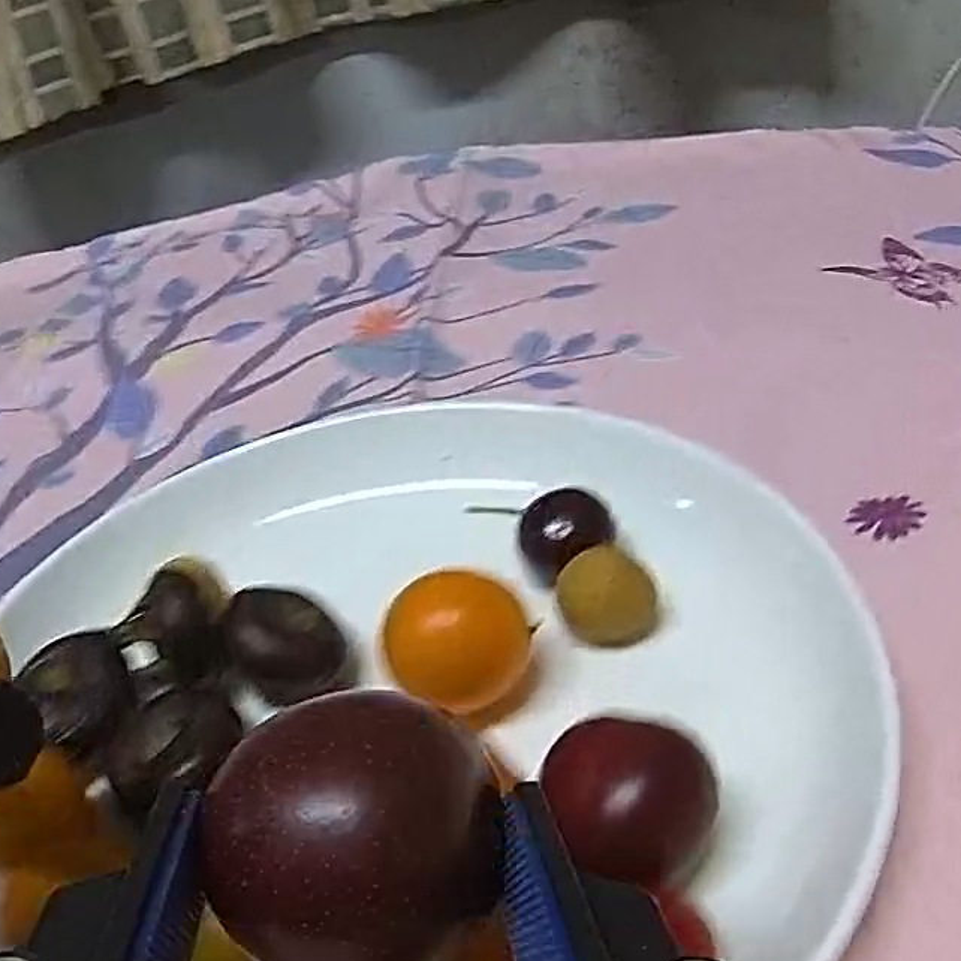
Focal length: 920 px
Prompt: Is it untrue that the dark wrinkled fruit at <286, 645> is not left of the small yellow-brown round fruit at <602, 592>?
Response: yes

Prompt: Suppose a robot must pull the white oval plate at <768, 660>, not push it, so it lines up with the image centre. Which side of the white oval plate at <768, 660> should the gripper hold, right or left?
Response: left

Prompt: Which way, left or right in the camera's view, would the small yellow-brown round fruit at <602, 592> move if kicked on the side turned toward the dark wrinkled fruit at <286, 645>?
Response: right

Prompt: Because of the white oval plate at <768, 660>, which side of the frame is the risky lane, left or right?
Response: right

